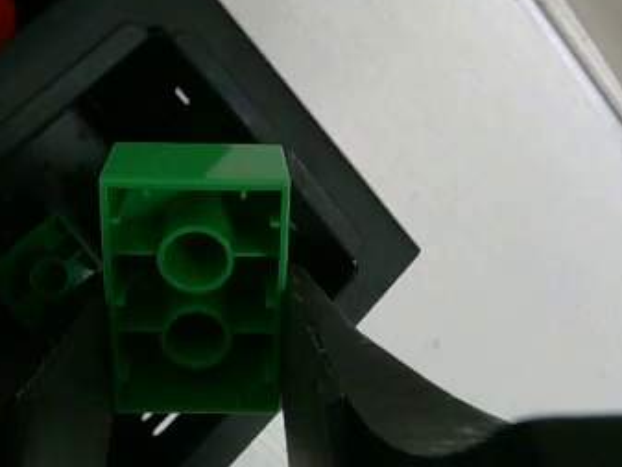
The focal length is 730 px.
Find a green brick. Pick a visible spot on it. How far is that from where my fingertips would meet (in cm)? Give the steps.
Where the fingertips would meet: at (199, 286), depth ≈ 14.9 cm
Green brick: at (194, 213), depth ≈ 13.0 cm
Ahead = object depth − fingertip depth = 13.0 − 14.9 = -1.9 cm
Right of the fingertips ≈ 0.0 cm
Down from the fingertips ≈ -1.5 cm
Total distance = √(ahead² + right² + down²) = √((-1.9)² + 0.0² + (-1.5)²) = 2.4 cm
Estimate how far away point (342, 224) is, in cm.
17.7
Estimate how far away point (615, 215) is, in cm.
37.6
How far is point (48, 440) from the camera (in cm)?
8.7
